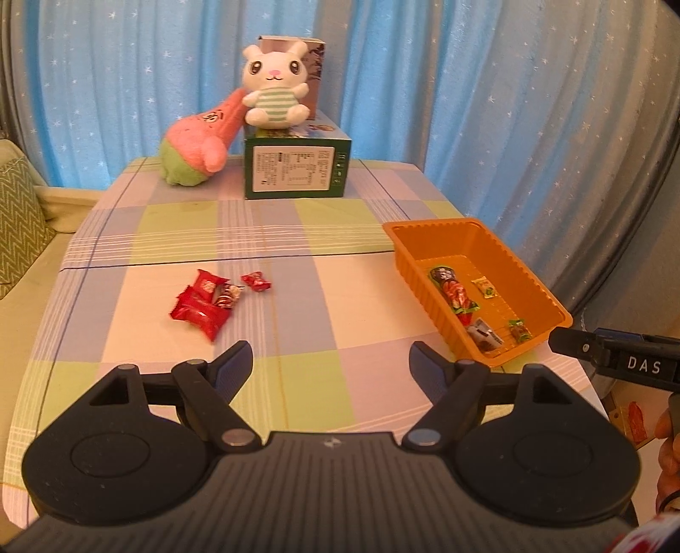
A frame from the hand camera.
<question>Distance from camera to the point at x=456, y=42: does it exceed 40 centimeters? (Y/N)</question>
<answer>Y</answer>
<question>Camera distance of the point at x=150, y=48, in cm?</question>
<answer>Around 65.1 centimeters</answer>
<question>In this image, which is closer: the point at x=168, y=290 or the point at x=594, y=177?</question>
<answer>The point at x=168, y=290</answer>
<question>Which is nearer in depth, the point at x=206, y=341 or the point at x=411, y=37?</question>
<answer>The point at x=206, y=341</answer>
